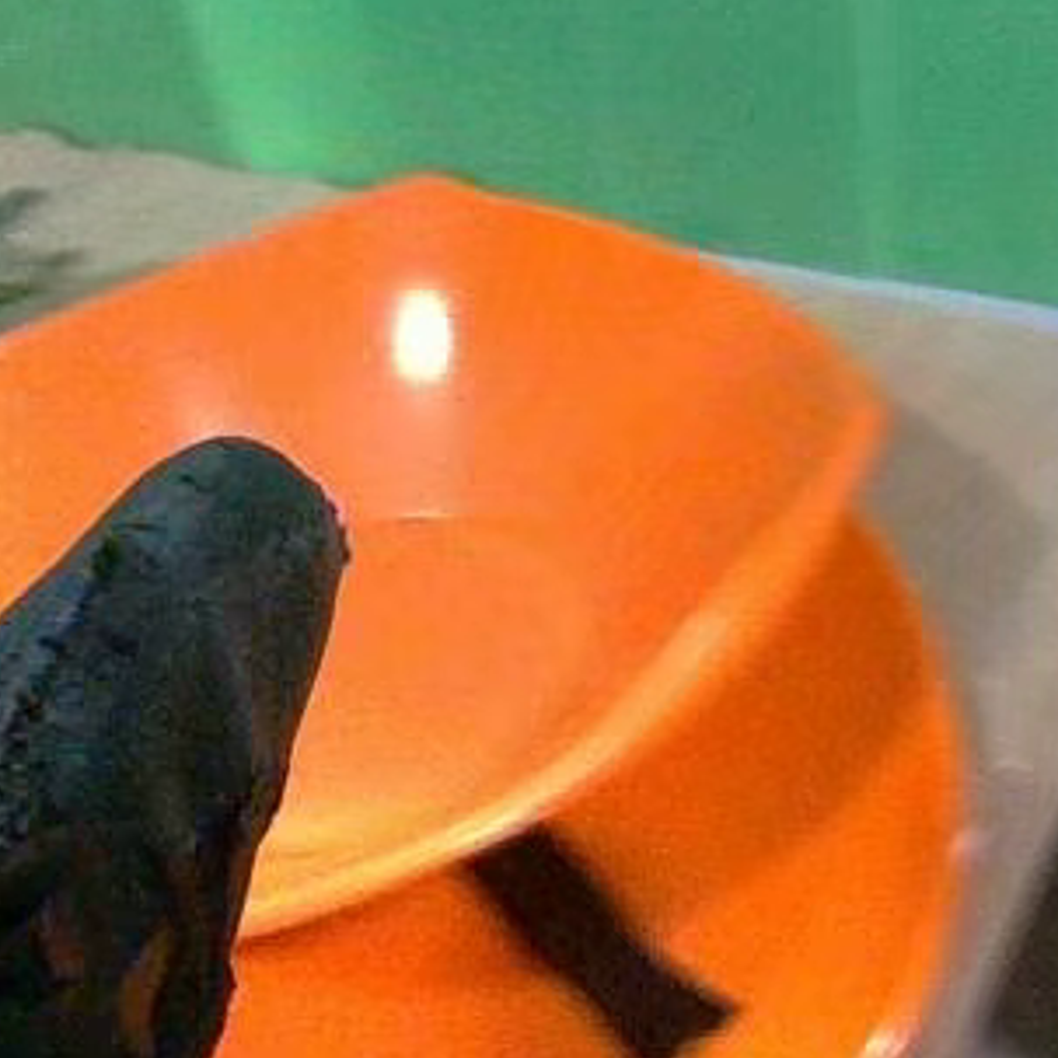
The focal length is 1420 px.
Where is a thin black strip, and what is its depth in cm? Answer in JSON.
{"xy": [595, 948], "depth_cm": 22.7}
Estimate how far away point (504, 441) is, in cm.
31.1
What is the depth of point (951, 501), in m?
0.320
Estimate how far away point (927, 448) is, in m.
0.336
